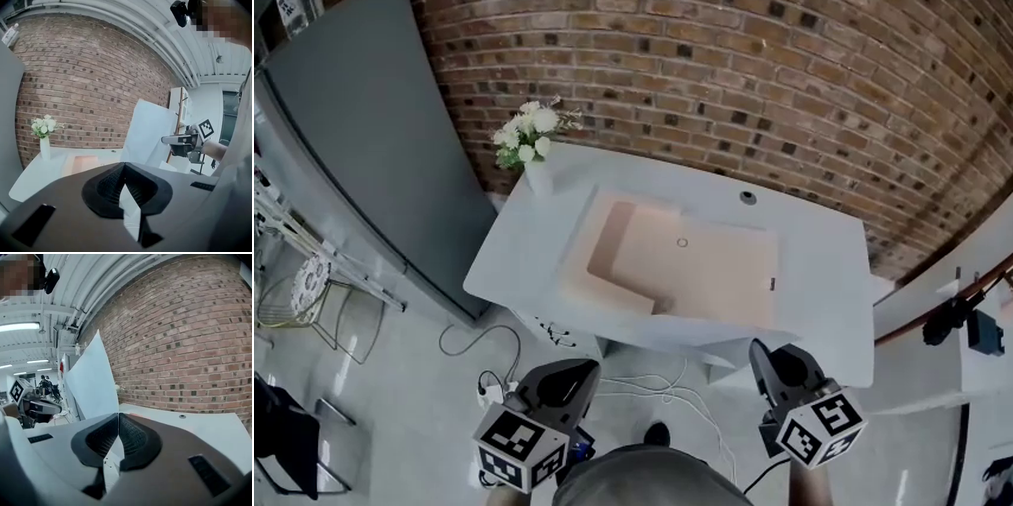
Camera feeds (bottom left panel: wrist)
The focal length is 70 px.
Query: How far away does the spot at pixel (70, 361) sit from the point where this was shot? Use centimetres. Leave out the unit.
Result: 81.3
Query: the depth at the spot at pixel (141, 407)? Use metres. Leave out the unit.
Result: 0.836
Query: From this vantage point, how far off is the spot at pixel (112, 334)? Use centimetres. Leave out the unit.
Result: 98.6
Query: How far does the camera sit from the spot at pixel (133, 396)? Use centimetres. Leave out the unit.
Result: 91.7
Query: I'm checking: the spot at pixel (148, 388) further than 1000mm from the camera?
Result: No.
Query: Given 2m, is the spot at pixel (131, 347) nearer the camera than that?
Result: Yes.
